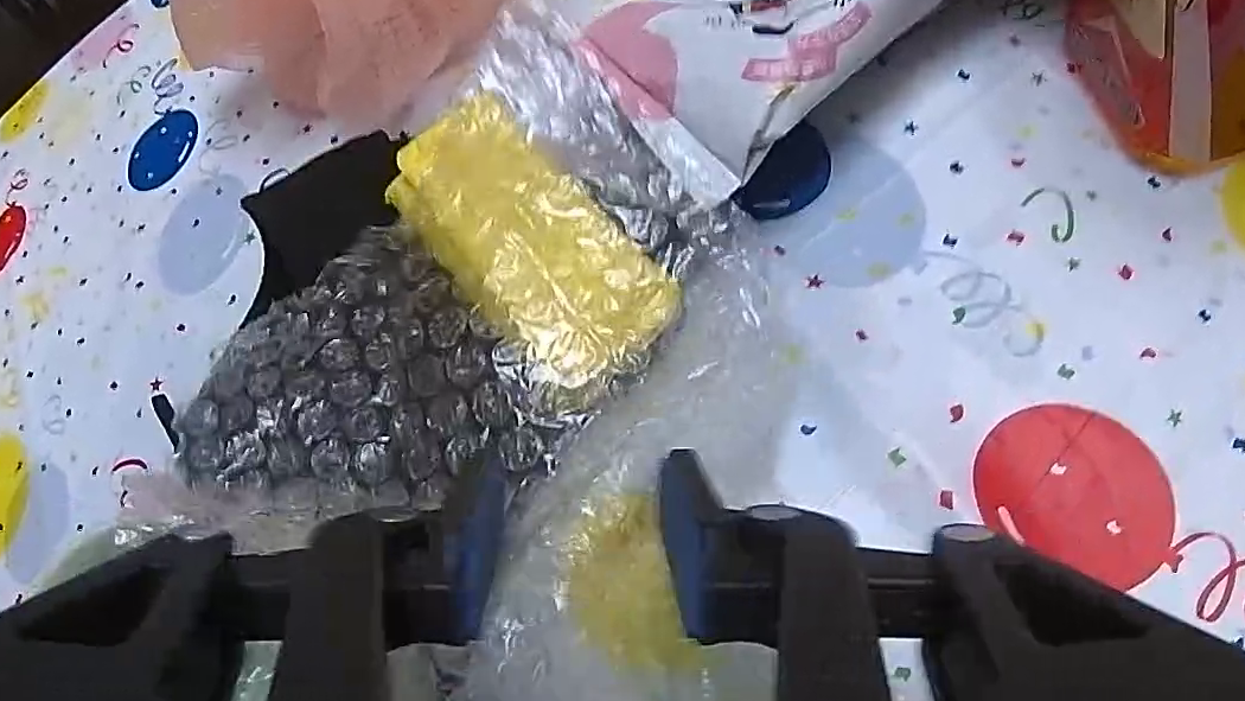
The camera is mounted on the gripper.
Depth to the yellow cloth at 514,227, please. In m, please. Reply in plain English.
=> Close to 0.219 m.
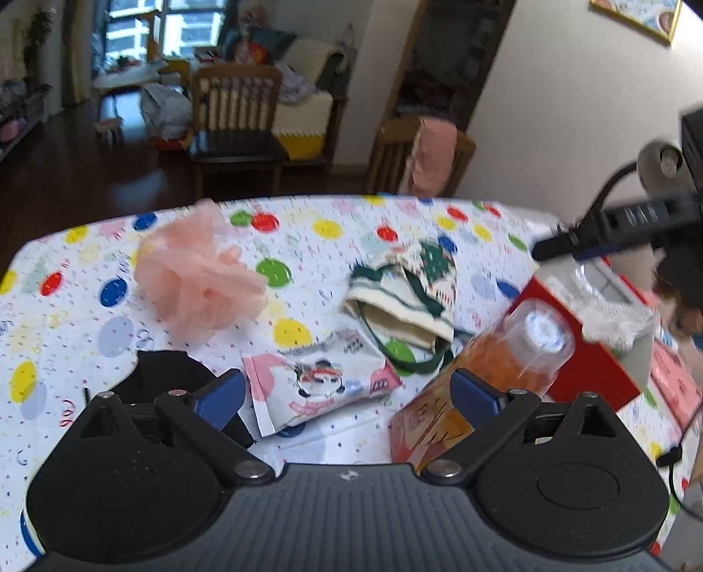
Depth to the panda drawing, please. In m, please. Reply in plain English.
=> Close to 0.271 m.
